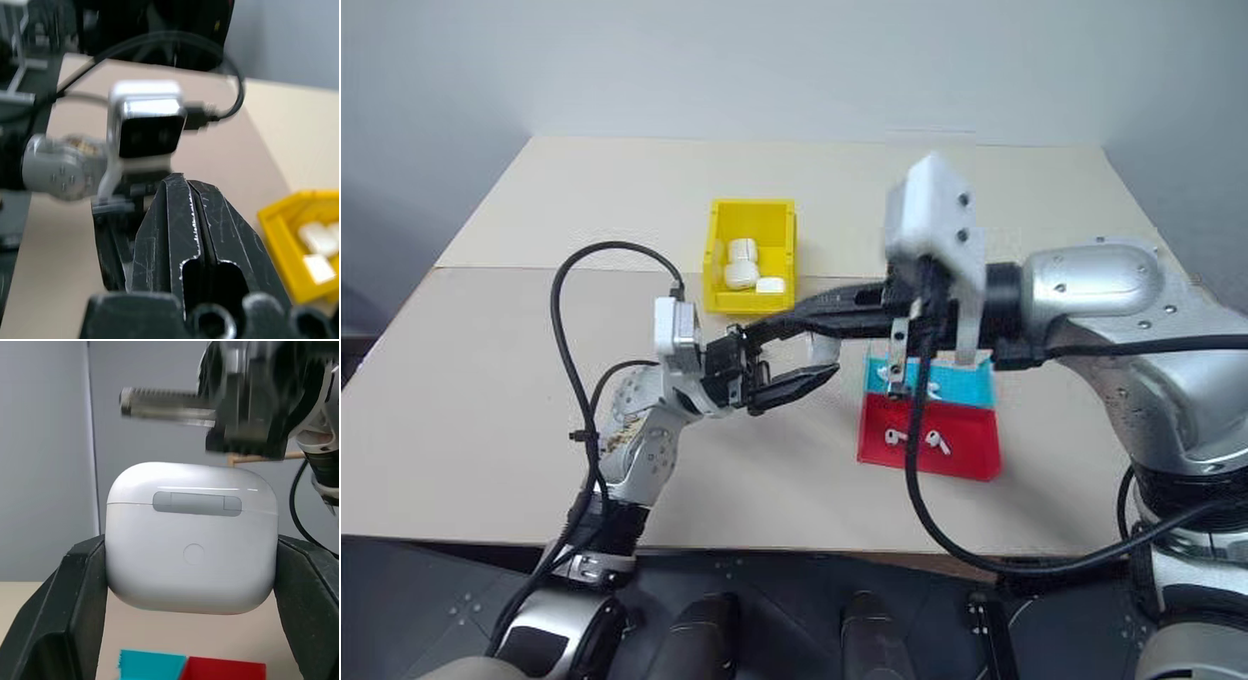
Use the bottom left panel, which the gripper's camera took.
Q: Determine the physical width of the small glossy white rounded case at pixel x=191, y=545. No need to be exact. Reply in plain English.
A: I'd estimate 0.05 m.
Q: Tell me how far into the scene the small glossy white rounded case at pixel x=191, y=545 sits, measured from the camera. No need to be exact. Reply in plain English.
A: I'd say 0.09 m.
